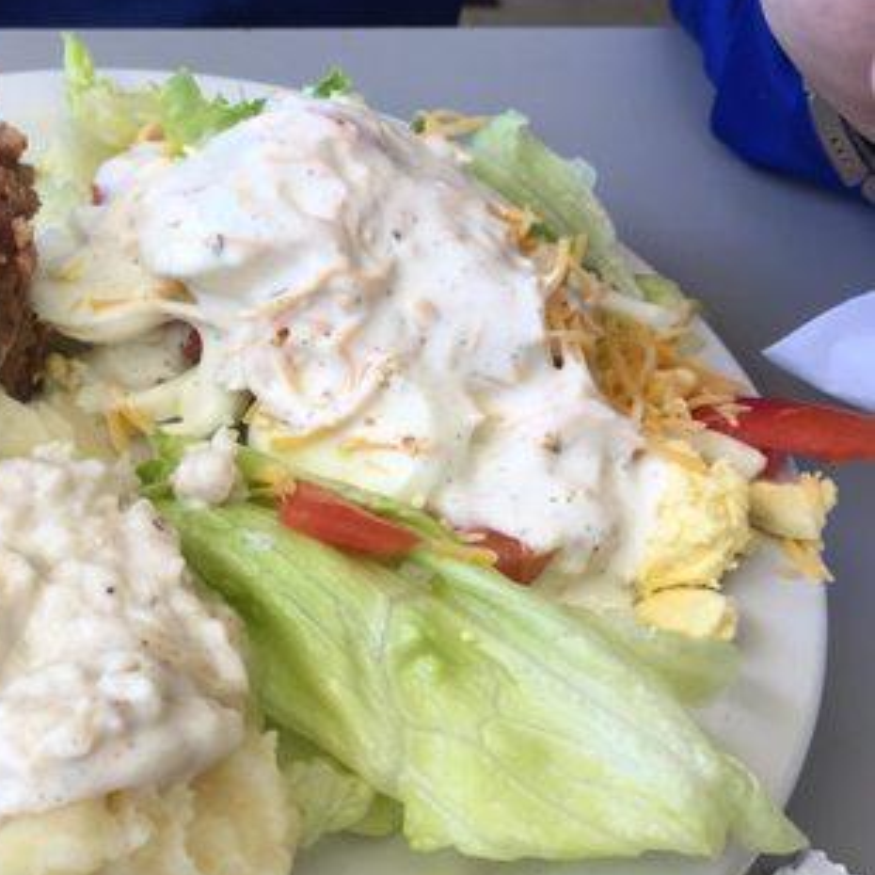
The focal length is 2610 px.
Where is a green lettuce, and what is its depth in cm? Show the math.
Position in the image: (475, 701)
Endpoints: (159, 509), (791, 848)
Apparent span = √((791 - 159)² + (848 - 509)²) = 717 px
Physical span ≈ 12.0 cm
Depth = focal length × physical span / apparent span = 2610 × 12.0 / 717 = 43.7 cm
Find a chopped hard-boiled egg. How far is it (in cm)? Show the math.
Position in the image: (695, 526)
Endpoints: (650, 594), (729, 464)
Apparent span = √((729 - 650)² + (594 - 464)²) = 152 px
Physical span ≈ 2.8 cm
Depth = focal length × physical span / apparent span = 2610 × 2.8 / 152 = 48.1 cm
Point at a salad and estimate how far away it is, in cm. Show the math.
Position in the image: (419, 461)
Endpoints: (71, 38), (783, 851)
Apparent span = √((783 - 71)² + (851 - 38)²) = 1081 px
Physical span ≈ 20.0 cm
Depth = focal length × physical span / apparent span = 2610 × 20.0 / 1081 = 48.3 cm
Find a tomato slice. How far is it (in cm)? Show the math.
Position in the image: (342, 523)
Endpoints: (283, 501), (413, 548)
Apparent span = √((413 - 283)² + (548 - 501)²) = 138 px
Physical span ≈ 2.4 cm
Depth = focal length × physical span / apparent span = 2610 × 2.4 / 138 = 45.4 cm
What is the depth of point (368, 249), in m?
0.492
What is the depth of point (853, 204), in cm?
63.9
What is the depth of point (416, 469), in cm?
47.2
